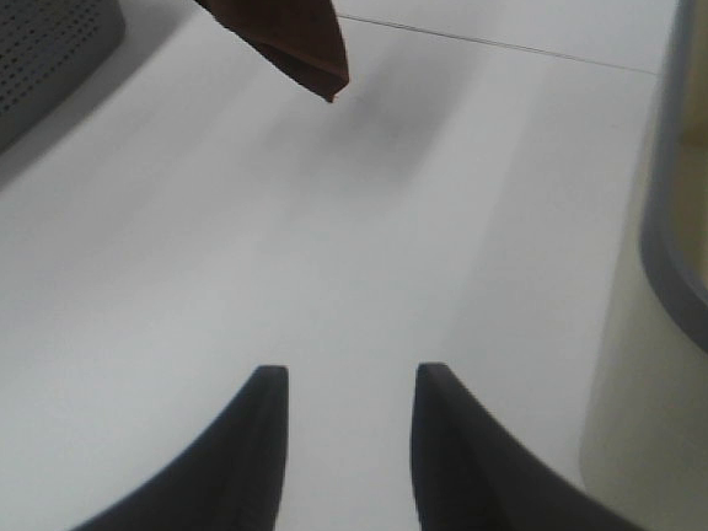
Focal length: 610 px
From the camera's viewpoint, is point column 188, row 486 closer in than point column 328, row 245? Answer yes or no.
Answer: Yes
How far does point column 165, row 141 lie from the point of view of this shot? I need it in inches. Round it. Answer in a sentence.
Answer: Looking through the camera, point column 165, row 141 is about 22 inches away.
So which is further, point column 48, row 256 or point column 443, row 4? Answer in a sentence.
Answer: Of the pair point column 48, row 256 and point column 443, row 4, the one farther out is point column 443, row 4.
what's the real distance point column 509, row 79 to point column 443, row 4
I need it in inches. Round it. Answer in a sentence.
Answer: Point column 443, row 4 lies at a distance from point column 509, row 79 of about 6 inches.
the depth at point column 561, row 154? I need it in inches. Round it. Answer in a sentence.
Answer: Measured from the camera, point column 561, row 154 is 20 inches away.
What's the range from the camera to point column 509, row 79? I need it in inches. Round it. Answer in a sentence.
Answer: Looking through the camera, point column 509, row 79 is about 23 inches away.
